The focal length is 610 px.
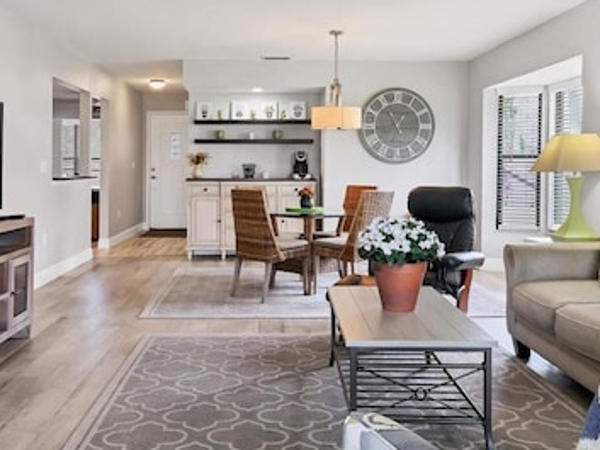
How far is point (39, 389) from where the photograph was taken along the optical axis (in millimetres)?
3075

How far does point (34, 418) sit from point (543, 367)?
2664 millimetres

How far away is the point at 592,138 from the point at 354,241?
77.3 inches

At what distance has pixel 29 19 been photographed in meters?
4.91

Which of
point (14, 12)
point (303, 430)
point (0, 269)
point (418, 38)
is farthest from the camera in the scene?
point (418, 38)

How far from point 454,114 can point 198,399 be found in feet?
17.3

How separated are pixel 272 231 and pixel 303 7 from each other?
1808 mm

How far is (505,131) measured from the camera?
6.78 meters

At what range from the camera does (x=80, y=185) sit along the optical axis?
22.0 feet

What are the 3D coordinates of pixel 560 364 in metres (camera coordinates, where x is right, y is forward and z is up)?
(1.26, 3.14, -0.67)

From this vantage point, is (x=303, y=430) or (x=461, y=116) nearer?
(x=303, y=430)

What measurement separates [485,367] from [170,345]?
80.6 inches

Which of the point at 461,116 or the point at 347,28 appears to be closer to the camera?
the point at 347,28

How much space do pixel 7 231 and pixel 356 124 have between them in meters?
3.34

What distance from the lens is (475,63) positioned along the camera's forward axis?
696cm

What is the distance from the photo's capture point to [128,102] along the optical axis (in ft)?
29.1

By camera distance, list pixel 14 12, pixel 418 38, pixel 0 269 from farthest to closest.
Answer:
pixel 418 38, pixel 14 12, pixel 0 269

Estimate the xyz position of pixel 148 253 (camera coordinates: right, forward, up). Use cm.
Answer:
(-191, 769, -35)

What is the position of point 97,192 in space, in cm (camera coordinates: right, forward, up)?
(-307, 913, 50)

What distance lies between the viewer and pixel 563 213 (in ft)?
20.7

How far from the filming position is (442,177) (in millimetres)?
7305

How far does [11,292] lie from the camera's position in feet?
11.7

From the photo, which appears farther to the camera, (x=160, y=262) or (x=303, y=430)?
(x=160, y=262)
